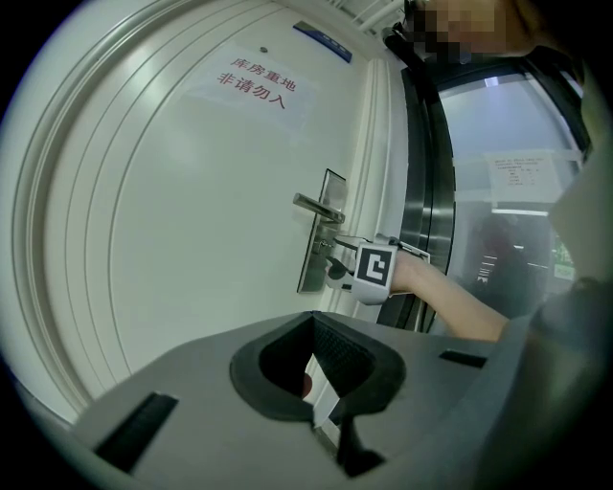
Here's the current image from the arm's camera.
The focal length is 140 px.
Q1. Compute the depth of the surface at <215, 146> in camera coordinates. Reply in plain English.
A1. 23.2cm from the camera.

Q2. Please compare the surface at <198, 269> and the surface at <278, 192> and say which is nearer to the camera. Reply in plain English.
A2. It's the surface at <198, 269>.

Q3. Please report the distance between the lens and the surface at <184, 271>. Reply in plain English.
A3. I'd say 23.0cm.

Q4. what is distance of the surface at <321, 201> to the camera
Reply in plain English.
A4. Depth: 36.3cm.

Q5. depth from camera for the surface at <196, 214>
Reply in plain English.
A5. 23.4cm or so.

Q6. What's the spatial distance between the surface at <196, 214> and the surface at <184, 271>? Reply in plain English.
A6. I'd say 11.4cm.

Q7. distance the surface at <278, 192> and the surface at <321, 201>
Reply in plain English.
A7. I get 11.4cm.

